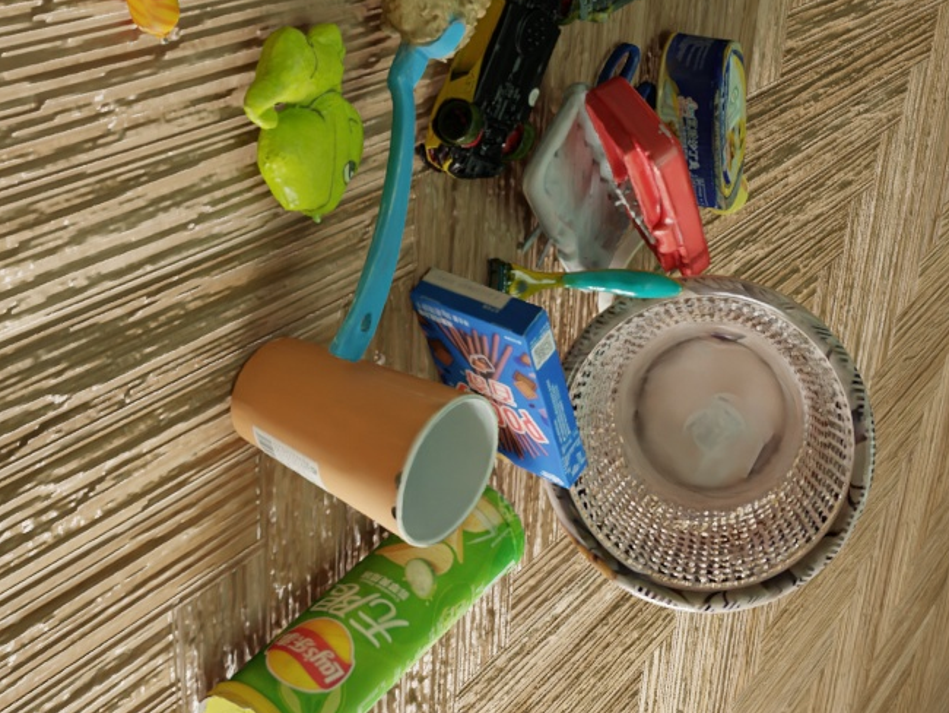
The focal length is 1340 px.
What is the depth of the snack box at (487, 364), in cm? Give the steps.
Opposite edges: (427, 273), (574, 484)
True size parallel to the image plane ≈ 16.0 cm
Size in pixels = √((574 − 427)² + (484 − 273)²) = 257 px
Distance from the camera = focal length × true size ÷ size in pixels = 1340 × 16.0 ÷ 257 = 83.4 cm
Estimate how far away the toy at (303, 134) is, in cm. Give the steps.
Opposite edges: (276, 30), (320, 220)
True size parallel to the image plane ≈ 9.5 cm
Size in pixels = √((320 − 276)² + (220 − 30)²) = 195 px
Distance from the camera = focal length × true size ÷ size in pixels = 1340 × 9.5 ÷ 195 = 65.3 cm
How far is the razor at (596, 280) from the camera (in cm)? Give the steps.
Opposite edges: (488, 277), (680, 293)
True size parallel to the image plane ≈ 12.7 cm
Size in pixels = √((680 − 488)² + (293 − 277)²) = 193 px
Distance from the camera = focal length × true size ÷ size in pixels = 1340 × 12.7 ÷ 193 = 88.2 cm
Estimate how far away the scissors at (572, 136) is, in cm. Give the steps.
Opposite edges: (616, 43), (619, 267)
True size parallel to the image plane ≈ 15.6 cm
Size in pixels = √((619 − 616)² + (267 − 43)²) = 224 px
Distance from the camera = focal length × true size ÷ size in pixels = 1340 × 15.6 ÷ 224 = 93.3 cm
